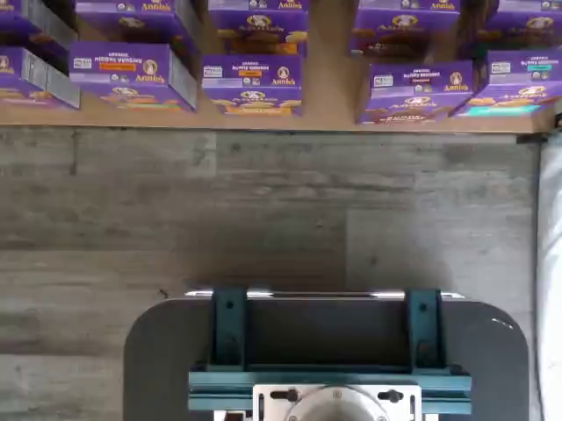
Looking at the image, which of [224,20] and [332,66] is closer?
[224,20]

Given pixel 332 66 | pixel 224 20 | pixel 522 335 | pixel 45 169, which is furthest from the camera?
pixel 45 169

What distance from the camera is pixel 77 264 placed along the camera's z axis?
1.00 m

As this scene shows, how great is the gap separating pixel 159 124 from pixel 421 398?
63.1 cm

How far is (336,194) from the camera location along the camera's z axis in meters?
0.99

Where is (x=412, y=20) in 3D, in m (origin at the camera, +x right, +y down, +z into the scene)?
(0.176, -0.284, 0.759)

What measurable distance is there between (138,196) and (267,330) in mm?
459

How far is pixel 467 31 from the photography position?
2.755ft

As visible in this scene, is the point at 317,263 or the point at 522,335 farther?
the point at 317,263

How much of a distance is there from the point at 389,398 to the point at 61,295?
2.259 feet

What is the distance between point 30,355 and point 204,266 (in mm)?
370

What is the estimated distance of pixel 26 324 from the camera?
1008mm

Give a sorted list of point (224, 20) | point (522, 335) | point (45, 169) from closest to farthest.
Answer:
point (522, 335) < point (224, 20) < point (45, 169)

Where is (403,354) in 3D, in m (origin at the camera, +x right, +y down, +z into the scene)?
(0.143, 0.167, 0.659)

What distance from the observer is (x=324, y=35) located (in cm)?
91.5

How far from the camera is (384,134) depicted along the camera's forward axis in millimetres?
983

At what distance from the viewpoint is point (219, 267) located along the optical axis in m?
0.99

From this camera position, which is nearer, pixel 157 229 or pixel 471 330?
pixel 471 330

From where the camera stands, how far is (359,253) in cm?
98.4

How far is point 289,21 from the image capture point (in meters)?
0.78

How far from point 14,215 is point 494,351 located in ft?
2.85

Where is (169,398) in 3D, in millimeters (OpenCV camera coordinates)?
(-150, 224, 669)

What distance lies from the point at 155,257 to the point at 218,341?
39.9 centimetres
